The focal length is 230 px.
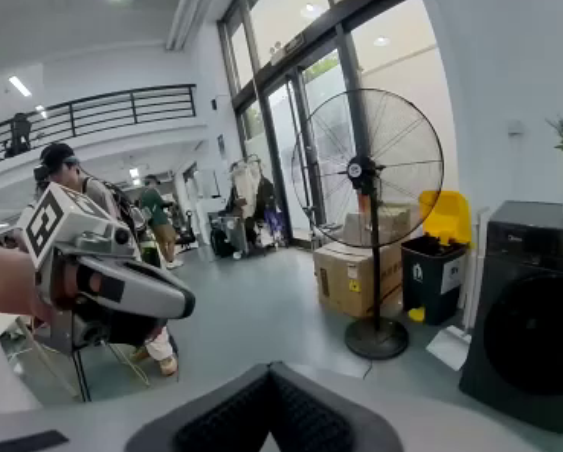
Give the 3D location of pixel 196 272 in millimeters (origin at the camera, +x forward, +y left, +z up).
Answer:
(3556, 1385, -738)

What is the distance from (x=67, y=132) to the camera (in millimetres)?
3482

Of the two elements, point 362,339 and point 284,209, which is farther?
point 284,209

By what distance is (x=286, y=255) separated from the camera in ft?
11.207

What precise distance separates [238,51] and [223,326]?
4357mm

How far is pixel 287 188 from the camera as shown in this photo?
3.579 metres

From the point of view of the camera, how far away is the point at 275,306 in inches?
80.89

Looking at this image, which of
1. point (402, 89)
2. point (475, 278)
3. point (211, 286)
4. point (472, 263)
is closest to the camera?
point (475, 278)

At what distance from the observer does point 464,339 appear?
1.062 m

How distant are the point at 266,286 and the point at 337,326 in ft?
3.649

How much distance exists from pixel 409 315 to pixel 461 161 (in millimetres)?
1105

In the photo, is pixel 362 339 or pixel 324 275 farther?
pixel 324 275

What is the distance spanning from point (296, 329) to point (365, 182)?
1176 mm

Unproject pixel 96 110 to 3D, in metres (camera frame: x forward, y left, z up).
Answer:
(3.724, 3.634, 2.435)

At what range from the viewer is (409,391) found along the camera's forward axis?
0.912 meters

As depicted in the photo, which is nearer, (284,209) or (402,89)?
(402,89)

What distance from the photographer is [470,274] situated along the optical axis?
1271 millimetres

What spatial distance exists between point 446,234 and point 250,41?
3757 millimetres

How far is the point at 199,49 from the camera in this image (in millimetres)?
4135

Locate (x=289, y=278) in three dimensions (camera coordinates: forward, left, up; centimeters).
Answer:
(260.6, -9.1, -60.1)

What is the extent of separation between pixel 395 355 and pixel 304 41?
304.5 centimetres

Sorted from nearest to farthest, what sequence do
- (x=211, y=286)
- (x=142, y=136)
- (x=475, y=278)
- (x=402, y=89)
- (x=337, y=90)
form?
(x=475, y=278) → (x=402, y=89) → (x=337, y=90) → (x=211, y=286) → (x=142, y=136)

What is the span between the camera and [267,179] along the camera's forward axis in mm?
3729
